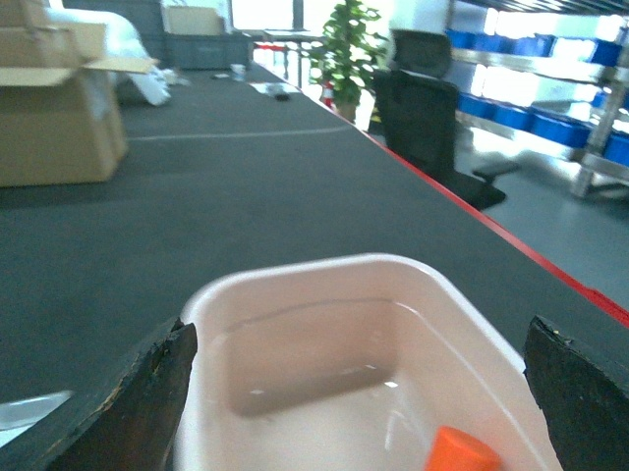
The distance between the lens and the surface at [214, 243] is 0.703 m.
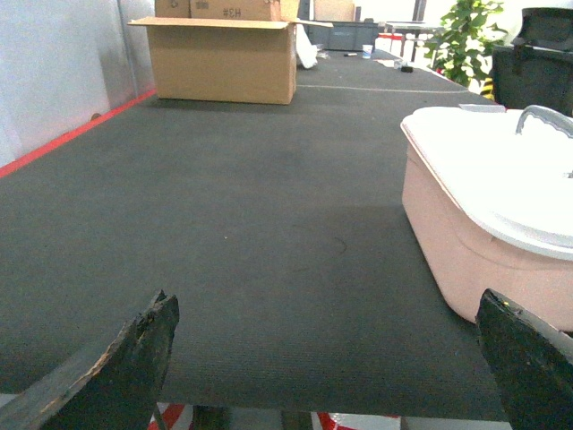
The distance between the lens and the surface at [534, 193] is 0.303 m.
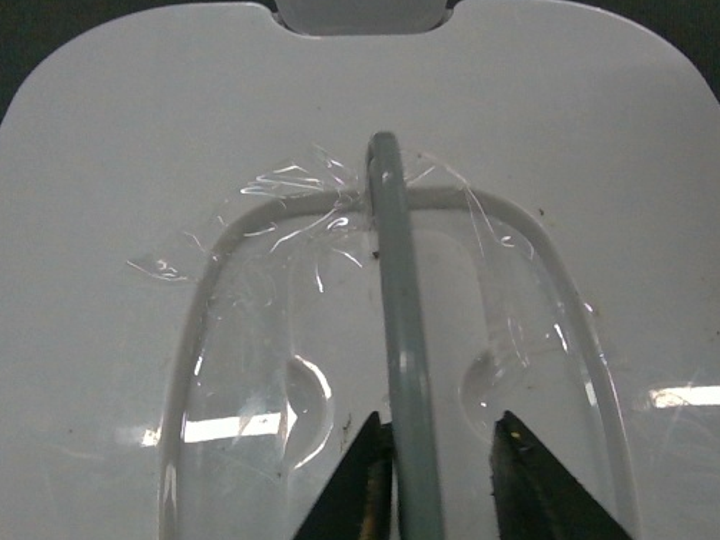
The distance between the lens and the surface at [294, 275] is 0.139 m.
